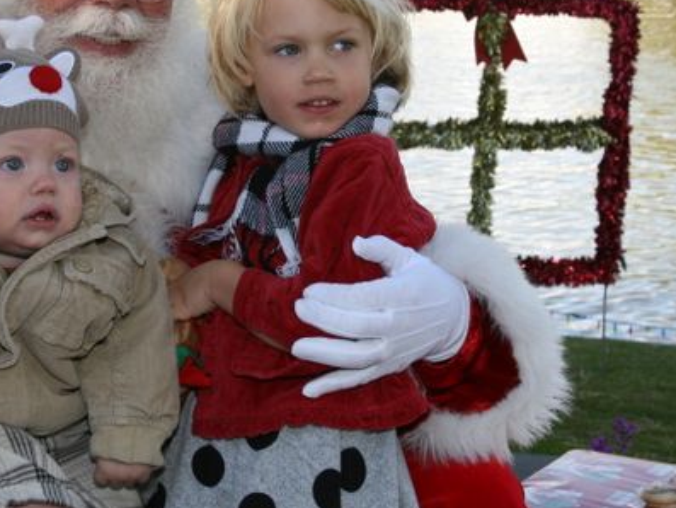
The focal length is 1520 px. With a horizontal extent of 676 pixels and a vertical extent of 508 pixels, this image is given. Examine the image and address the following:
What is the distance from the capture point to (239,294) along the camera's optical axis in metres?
2.52

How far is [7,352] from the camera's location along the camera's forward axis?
2.41 m

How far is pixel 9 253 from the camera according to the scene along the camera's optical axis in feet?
8.12

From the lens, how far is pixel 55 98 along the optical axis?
2.44m

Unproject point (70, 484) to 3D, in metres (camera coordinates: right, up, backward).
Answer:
(-0.42, -0.36, -2.38)

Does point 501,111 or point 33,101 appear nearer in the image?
point 33,101

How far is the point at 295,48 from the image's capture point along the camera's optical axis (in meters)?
2.68

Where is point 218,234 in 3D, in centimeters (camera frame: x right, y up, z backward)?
(-22, 4, -276)

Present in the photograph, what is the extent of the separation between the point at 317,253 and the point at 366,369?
0.23 m

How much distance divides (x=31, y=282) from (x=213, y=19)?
2.26 feet

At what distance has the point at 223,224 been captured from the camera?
9.03 feet

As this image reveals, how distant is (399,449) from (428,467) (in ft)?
0.33

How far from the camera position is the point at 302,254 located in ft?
8.45

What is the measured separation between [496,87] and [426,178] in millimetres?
4551

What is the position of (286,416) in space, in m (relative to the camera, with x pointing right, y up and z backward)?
(-0.08, -0.26, -2.47)

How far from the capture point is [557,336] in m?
2.71

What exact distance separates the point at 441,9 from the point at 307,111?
388cm

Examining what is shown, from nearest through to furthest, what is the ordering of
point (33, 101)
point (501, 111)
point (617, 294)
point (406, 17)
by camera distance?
1. point (33, 101)
2. point (406, 17)
3. point (501, 111)
4. point (617, 294)

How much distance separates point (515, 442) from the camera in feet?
8.99

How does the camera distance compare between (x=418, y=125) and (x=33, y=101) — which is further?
(x=418, y=125)

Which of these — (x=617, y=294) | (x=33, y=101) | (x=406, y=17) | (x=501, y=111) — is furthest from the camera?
(x=617, y=294)

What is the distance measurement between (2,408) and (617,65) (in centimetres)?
522

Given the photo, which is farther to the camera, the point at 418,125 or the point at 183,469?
the point at 418,125
